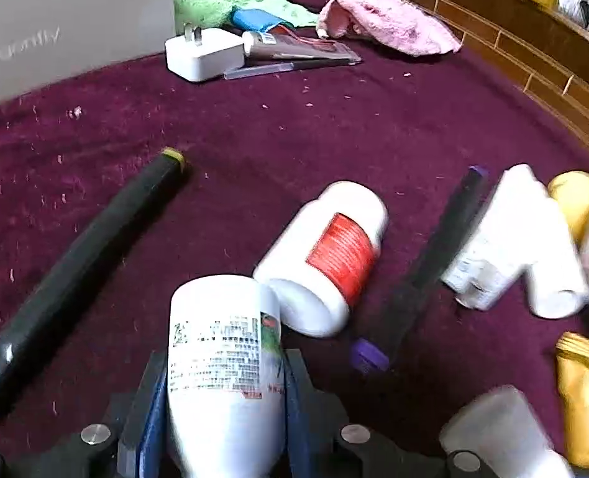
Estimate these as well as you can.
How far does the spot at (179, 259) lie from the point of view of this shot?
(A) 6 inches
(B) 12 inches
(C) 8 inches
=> A
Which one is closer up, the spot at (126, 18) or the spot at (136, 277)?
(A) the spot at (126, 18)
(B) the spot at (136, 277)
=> B
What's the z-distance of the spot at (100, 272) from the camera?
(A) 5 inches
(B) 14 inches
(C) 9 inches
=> A
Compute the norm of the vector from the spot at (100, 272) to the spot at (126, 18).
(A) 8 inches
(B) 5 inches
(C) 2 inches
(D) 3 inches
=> A
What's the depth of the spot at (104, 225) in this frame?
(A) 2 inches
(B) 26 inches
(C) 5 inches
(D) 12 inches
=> C
